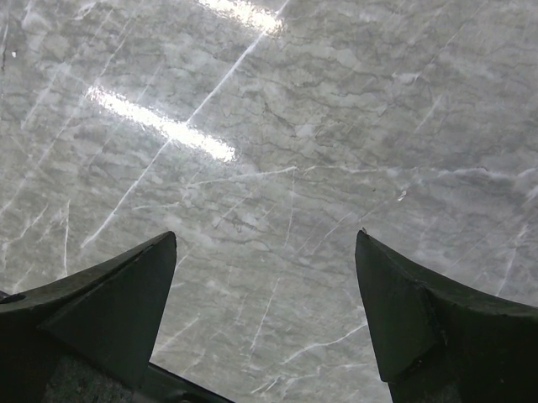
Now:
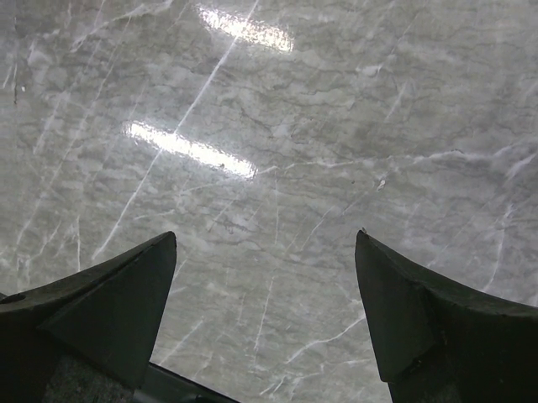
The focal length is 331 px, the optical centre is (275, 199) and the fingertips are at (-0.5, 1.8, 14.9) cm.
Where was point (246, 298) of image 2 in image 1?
[248, 298]
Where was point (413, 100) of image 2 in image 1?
[446, 113]
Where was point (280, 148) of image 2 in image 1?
[302, 148]
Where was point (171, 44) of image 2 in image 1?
[193, 24]
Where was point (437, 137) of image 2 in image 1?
[465, 152]
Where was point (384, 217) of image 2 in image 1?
[401, 227]
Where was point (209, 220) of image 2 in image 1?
[217, 216]
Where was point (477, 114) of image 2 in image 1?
[508, 134]
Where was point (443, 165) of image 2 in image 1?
[466, 181]
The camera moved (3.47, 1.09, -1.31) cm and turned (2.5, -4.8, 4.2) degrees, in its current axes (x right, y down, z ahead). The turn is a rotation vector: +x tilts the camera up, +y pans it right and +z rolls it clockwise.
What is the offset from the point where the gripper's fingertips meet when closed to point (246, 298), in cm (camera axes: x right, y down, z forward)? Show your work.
In image 1: (248, 298)
Lens distortion: small
Without the rotation = (248, 298) rotated by (-2.5, 4.8, -4.2) degrees = (284, 314)
Parallax in x = 284 - 246 = 38 px
Pixels from centre = 284 - 275 = 9 px
Depth = (focal length · move right - pixels from centre · move ahead) / parallax = (331 · 3.47 - 9 · (-1.31)) / 38 = (1148.57 - (-11.79)) / 38 = 1160.36 / 38 = 30.5 cm
Right of the camera = (x - centre x) · depth / focal length = (246 - 275) · 30.5 / 331 = -2.7 cm
Down from the camera = (y - centre y) · depth / focal length = (298 - 199) · 30.5 / 331 = 9.1 cm
From the fingertips = (right, down, depth) - fingertips = (-2.7, 9.1, 30.5) - (-0.5, 1.8, 14.9) = (-2.2, 7.3, 15.6) cm
Is that point where the fingertips would close? no
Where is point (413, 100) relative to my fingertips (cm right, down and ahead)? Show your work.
In image 1: (446, 113)
Lens distortion: small
Without the rotation = (446, 113) rotated by (-2.5, 4.8, -4.2) degrees = (474, 111)
Parallax in x = 474 - 413 = 61 px
Pixels from centre = 474 - 275 = 199 px
Depth = (focal length · move right - pixels from centre · move ahead) / parallax = (331 · 3.47 - 199 · (-1.31)) / 61 = (1148.57 - (-260.69)) / 61 = 1409.26 / 61 = 23.1 cm
Right of the camera = (x - centre x) · depth / focal length = (413 - 275) · 23.1 / 331 = 9.6 cm
Down from the camera = (y - centre y) · depth / focal length = (100 - 199) · 23.1 / 331 = -6.9 cm
From the fingertips = (right, down, depth) - fingertips = (9.6, -6.9, 23.1) - (-0.5, 1.8, 14.9) = (10.1, -8.7, 8.2) cm
Is that point where the fingertips would close? no
